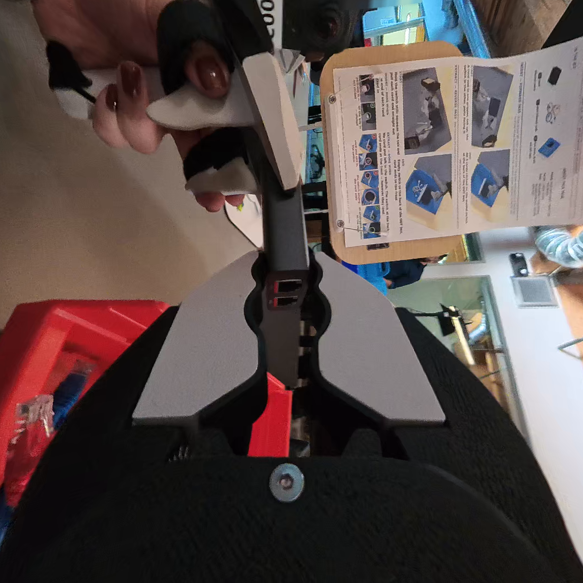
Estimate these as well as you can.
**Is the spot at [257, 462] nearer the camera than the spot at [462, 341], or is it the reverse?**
spot at [257, 462]

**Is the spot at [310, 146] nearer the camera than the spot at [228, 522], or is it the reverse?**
spot at [228, 522]

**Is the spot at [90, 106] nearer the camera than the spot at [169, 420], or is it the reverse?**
spot at [169, 420]

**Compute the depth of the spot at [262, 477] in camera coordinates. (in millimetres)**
52

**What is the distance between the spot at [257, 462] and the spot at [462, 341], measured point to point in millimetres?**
1748

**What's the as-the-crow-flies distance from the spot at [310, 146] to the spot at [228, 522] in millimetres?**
4002

